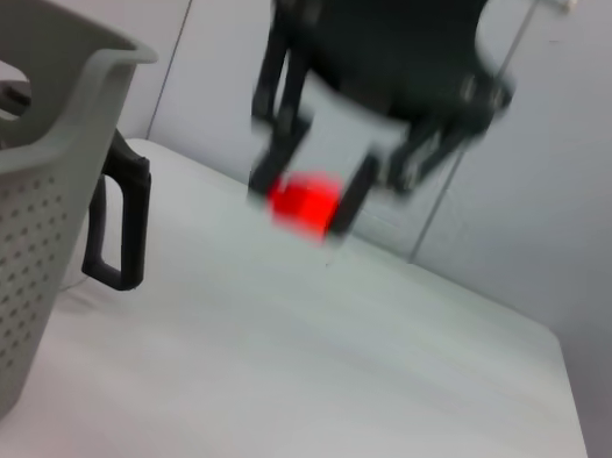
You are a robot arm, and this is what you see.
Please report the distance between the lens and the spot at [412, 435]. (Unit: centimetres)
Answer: Its depth is about 49.0cm.
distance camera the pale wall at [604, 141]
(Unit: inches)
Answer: Somewhere near 31.7in.
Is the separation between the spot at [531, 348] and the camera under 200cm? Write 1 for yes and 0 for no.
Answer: 1
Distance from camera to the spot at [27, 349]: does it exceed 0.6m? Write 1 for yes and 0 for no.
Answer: 0
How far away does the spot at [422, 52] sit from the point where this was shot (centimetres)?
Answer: About 30.1cm from the camera.
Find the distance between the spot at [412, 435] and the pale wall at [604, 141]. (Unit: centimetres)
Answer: Just about 47.6cm.
